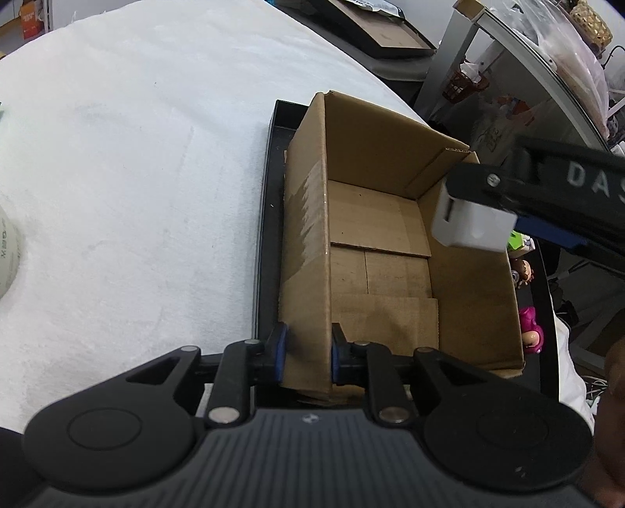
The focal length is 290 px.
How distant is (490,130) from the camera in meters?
0.561

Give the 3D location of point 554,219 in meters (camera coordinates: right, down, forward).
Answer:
(0.083, -0.014, 0.071)

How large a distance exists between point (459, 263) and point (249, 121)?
0.239 meters

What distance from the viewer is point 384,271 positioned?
0.237 metres

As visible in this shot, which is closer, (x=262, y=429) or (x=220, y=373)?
(x=262, y=429)

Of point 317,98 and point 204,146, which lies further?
point 204,146

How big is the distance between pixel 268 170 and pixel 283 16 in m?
0.411

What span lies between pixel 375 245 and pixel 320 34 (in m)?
0.514

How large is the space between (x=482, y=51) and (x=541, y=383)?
2.637 ft

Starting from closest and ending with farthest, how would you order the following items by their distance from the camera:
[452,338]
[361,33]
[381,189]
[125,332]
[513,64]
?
1. [125,332]
2. [452,338]
3. [381,189]
4. [361,33]
5. [513,64]

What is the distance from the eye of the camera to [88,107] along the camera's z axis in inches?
8.14

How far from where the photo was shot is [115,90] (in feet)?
0.740

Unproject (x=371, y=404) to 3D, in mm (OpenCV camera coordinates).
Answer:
(15, 35, 64)

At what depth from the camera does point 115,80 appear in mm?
230

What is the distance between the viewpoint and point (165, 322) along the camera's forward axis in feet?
0.565

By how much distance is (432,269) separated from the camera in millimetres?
251

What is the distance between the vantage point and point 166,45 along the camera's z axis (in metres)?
0.279

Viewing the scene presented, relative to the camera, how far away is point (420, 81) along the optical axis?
0.565 metres

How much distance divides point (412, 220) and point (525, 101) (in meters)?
0.603

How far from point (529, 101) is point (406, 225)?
63.4 cm

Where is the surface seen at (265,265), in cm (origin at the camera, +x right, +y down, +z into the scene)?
(-3.2, 0.4, 20.9)

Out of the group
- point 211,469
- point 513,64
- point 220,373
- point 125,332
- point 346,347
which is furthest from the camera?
point 513,64
